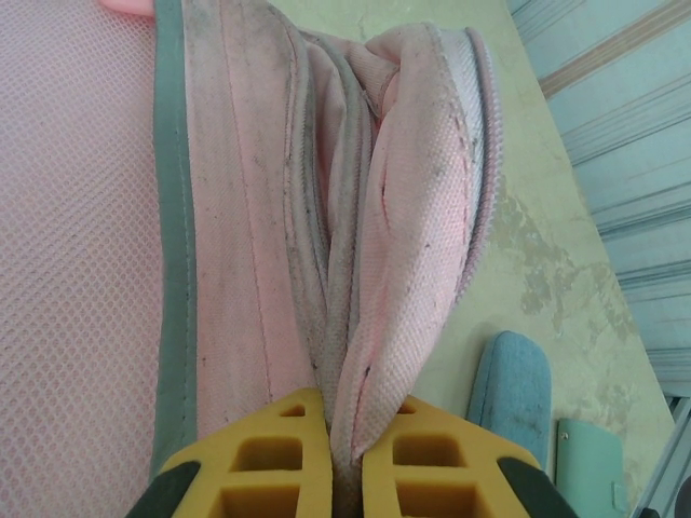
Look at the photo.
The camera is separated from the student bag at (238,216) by 6 in.
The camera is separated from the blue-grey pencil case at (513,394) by 12 in.
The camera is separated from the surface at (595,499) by 14 in.
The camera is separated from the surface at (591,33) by 21 in.
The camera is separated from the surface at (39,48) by 6 in.
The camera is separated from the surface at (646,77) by 20 in.
